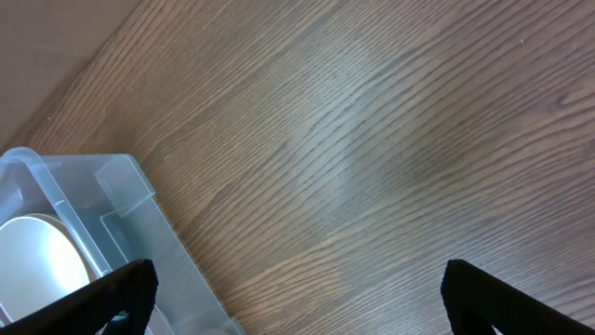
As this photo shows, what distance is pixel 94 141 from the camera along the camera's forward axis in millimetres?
437

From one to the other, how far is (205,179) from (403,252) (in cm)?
25.7

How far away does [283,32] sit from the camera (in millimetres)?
336

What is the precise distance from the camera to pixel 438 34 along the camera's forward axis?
296 mm

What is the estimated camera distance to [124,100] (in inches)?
16.17

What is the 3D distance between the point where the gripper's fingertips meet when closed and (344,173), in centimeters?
25.6

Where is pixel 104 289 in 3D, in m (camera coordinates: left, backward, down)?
(0.046, -0.072, 0.030)

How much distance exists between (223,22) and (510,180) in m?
0.355

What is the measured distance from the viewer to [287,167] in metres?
0.360

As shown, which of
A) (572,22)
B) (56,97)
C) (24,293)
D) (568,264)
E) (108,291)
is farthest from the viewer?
(56,97)

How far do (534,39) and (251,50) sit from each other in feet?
0.923

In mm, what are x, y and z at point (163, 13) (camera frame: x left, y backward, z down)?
(164, -374, -191)

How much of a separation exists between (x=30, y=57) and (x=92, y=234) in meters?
0.226

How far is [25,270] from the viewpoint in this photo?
0.402m

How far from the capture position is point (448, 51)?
29.5 centimetres

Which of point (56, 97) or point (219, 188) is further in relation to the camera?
point (56, 97)

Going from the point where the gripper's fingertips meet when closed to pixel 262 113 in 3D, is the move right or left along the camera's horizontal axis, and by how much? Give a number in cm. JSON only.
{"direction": "left", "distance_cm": 3.8}

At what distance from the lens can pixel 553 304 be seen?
0.304 meters

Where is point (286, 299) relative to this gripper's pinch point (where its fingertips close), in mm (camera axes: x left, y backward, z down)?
(10, -294, 137)

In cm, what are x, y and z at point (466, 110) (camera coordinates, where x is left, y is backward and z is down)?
(-17.1, -29.9, -5.6)

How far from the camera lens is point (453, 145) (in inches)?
12.09

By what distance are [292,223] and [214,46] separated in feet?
0.770

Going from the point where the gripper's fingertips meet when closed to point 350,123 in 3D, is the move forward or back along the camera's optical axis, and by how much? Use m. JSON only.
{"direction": "forward", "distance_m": 0.237}

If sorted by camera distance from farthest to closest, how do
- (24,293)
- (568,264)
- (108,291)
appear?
(24,293), (568,264), (108,291)

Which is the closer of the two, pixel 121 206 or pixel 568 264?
pixel 568 264

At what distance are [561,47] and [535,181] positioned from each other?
124 mm
